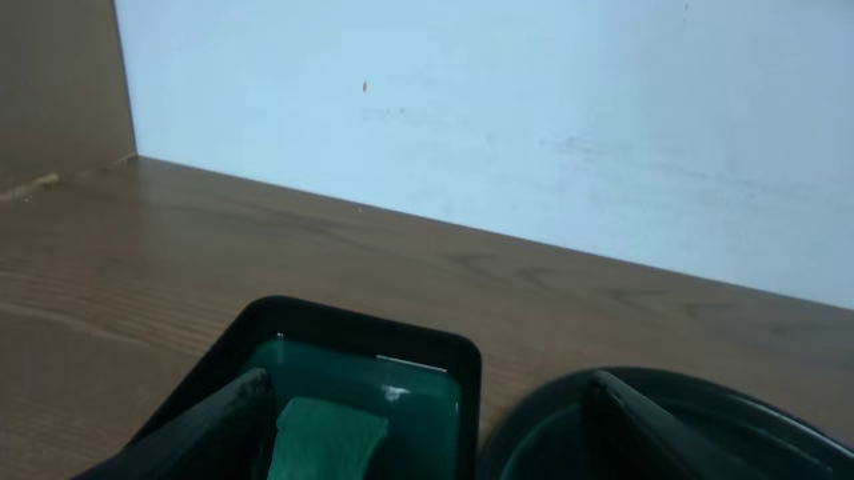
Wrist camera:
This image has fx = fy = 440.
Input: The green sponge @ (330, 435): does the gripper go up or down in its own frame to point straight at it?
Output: down
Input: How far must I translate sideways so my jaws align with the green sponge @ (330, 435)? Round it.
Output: left 6 cm
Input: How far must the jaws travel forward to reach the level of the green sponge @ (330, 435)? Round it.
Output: 12 cm
